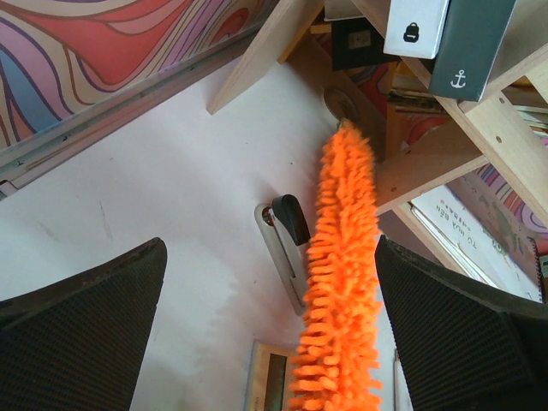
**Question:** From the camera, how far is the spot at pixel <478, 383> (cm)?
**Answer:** It's roughly 7.6 centimeters from the lens.

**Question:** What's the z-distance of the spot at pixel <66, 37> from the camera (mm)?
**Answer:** Its depth is about 315 millimeters.

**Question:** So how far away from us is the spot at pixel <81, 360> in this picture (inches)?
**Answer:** It's roughly 3.3 inches from the lens.

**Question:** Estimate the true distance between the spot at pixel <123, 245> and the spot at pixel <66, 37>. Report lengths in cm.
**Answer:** Around 20.7 centimeters, point to point.

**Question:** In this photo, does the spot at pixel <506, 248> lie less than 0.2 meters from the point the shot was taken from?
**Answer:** No.

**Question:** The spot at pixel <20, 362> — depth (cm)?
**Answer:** Depth: 6.4 centimeters.

